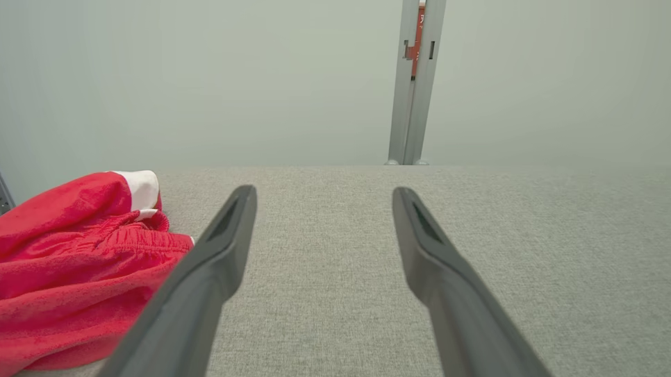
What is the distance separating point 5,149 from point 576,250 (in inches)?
43.32

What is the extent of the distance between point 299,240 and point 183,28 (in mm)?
545

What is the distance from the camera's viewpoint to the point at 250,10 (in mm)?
621

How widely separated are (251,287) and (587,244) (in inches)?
12.01

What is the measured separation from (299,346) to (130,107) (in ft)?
2.279

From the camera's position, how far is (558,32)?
26.45 inches

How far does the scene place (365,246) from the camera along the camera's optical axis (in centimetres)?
31.1

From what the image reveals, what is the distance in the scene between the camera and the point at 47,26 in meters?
0.605

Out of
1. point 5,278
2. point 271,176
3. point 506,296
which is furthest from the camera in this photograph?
point 271,176

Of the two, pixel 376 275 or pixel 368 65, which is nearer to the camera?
pixel 376 275

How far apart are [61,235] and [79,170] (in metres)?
0.667

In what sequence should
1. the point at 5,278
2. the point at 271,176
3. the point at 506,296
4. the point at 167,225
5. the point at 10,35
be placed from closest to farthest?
1. the point at 5,278
2. the point at 506,296
3. the point at 167,225
4. the point at 271,176
5. the point at 10,35

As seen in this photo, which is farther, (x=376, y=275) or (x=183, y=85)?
(x=183, y=85)

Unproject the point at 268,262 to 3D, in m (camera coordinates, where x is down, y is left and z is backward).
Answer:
(0.064, 0.058, -0.291)

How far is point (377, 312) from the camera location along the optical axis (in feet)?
0.821

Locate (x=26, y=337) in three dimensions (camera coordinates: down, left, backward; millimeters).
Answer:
(92, 189, -188)

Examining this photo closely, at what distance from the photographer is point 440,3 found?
63.6 cm

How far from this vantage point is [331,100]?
0.716 meters

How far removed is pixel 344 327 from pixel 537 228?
225 mm

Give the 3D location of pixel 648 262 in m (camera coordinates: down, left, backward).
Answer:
(0.065, -0.271, -0.302)

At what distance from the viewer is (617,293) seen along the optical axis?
0.272 meters

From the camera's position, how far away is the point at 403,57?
0.683m

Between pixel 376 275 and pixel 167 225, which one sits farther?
pixel 167 225
